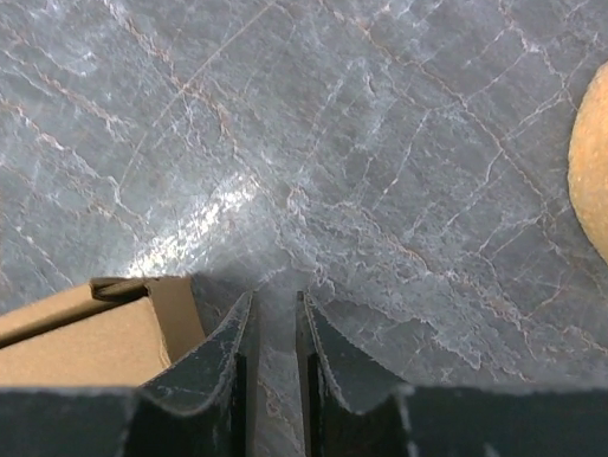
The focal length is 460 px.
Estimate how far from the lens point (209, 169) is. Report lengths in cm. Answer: About 18.7 cm
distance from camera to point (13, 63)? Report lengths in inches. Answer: About 7.8 in
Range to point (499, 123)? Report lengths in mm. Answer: About 176 mm
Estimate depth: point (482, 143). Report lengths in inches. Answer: About 6.9 in
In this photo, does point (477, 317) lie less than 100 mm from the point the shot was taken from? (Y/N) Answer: N
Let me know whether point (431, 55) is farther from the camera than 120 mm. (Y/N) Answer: Y
